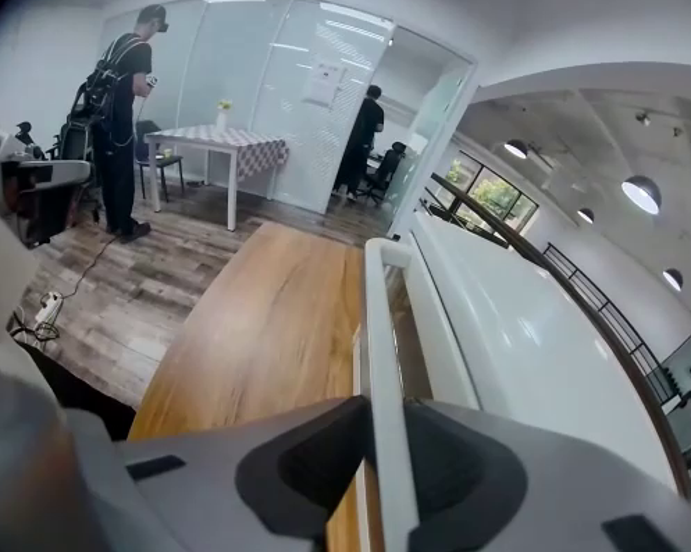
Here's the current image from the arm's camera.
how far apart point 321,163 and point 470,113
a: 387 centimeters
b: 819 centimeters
a
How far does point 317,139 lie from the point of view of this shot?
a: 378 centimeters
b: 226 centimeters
b
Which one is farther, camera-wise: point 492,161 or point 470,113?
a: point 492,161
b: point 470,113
a
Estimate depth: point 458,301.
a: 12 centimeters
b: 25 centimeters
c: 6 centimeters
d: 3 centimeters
a
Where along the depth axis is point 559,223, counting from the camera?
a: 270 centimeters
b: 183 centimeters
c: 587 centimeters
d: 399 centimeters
d
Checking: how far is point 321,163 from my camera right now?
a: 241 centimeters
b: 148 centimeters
a
